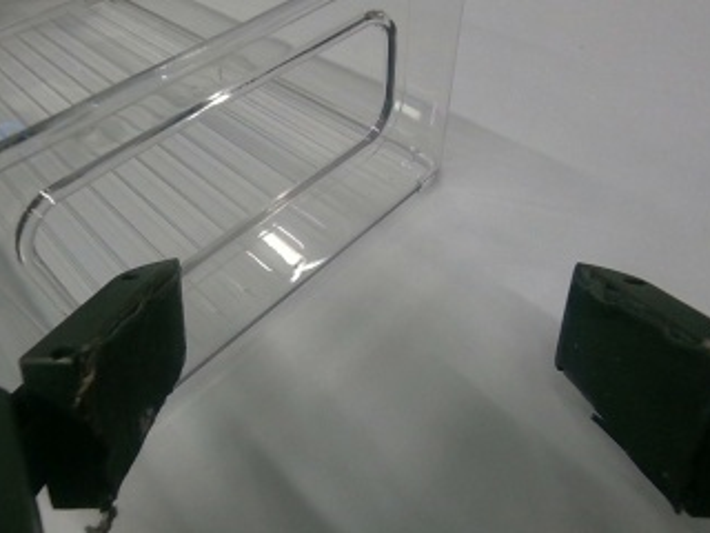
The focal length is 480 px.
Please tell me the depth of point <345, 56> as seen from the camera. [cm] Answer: 23.3 centimeters
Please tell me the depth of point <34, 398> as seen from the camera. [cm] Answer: 5.9 centimeters
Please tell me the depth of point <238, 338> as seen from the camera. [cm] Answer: 13.7 centimeters
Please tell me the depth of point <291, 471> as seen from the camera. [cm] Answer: 11.4 centimeters
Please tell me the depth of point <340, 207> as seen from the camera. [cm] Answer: 16.9 centimeters
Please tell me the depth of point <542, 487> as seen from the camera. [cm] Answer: 11.2 centimeters
